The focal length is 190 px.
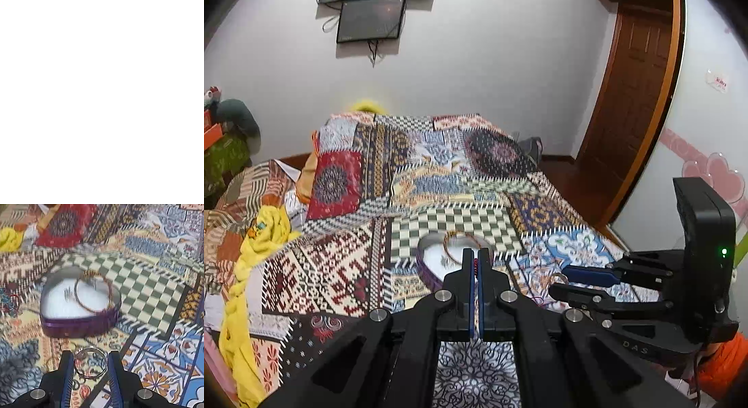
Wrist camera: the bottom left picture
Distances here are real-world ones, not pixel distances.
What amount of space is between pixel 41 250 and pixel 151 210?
15.73 inches

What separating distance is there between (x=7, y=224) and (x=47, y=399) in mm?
1061

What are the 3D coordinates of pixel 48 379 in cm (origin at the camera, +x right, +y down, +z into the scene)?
(-2.6, 3.7, 8.8)

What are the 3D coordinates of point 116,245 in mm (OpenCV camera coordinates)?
(37, -151, 466)

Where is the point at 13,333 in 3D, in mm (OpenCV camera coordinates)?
(-115, 36, 232)

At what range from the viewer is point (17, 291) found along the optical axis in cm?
29.0

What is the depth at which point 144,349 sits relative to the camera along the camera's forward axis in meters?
0.221

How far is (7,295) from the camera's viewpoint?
0.285 metres

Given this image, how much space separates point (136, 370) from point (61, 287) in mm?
143

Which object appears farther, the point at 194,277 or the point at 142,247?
the point at 142,247

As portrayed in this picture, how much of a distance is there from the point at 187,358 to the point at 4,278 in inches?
12.28

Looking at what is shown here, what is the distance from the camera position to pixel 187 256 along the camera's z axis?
405mm

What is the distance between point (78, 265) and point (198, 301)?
198 mm

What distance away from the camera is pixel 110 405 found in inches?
6.61

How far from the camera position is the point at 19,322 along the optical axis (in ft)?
0.806

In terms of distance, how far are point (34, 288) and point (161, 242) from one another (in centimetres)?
31.9

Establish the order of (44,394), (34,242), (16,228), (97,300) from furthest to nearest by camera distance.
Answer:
(16,228) > (34,242) > (97,300) > (44,394)

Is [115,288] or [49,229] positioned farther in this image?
[49,229]

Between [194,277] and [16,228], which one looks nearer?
[194,277]

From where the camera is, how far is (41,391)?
0.250ft

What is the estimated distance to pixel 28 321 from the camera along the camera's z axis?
246 millimetres

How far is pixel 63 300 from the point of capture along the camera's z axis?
23.9cm

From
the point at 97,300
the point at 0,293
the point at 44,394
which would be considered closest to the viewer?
the point at 44,394
